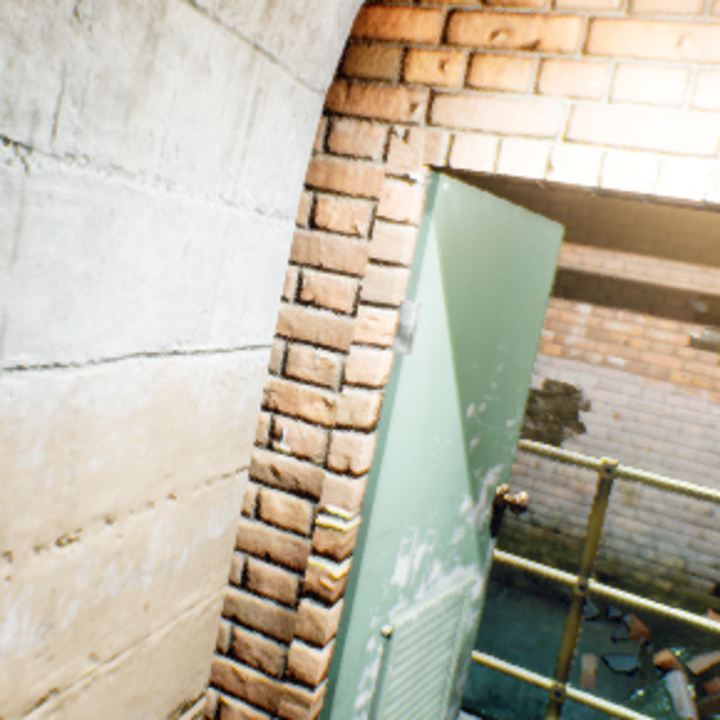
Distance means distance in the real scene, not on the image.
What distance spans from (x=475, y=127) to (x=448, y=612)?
5.34ft

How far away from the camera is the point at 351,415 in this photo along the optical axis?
201 centimetres

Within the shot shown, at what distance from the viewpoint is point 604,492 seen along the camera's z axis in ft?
11.2

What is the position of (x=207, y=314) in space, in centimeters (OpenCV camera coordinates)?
(-34, -11, 174)

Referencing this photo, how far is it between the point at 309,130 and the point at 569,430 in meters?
5.01

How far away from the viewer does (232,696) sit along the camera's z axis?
7.22ft

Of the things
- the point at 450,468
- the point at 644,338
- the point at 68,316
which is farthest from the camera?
the point at 644,338

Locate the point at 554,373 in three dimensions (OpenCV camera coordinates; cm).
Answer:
(152, 8, 654)

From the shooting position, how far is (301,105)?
1902mm

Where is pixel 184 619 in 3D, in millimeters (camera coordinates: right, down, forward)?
(-444, 639, 1992)

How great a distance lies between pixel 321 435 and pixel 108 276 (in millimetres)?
847

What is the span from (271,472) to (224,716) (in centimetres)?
69

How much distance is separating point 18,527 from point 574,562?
233 inches

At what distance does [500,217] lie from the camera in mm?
2382

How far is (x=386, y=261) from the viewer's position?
1.95 meters

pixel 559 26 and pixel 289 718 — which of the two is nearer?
pixel 559 26

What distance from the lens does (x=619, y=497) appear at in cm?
649

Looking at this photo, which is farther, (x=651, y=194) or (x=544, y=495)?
(x=544, y=495)

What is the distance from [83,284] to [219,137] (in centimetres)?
48

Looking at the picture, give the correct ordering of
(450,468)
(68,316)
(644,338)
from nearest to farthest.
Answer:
(68,316) < (450,468) < (644,338)

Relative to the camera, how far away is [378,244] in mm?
1954

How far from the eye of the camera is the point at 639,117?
1.78m
